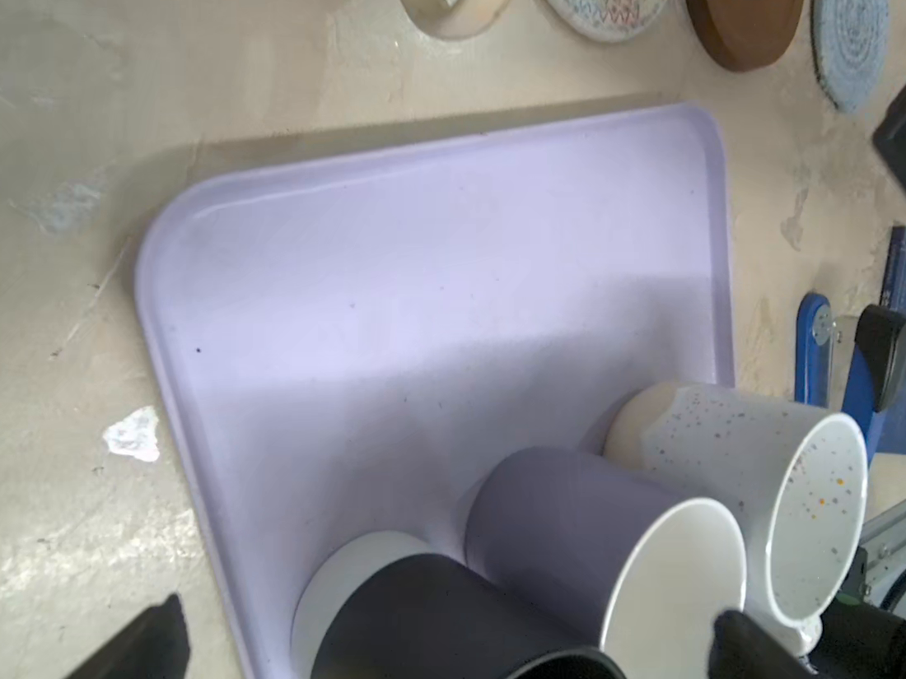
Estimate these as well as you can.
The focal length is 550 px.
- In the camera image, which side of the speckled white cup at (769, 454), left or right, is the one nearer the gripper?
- Left
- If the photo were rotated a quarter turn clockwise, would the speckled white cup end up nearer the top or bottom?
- Bottom
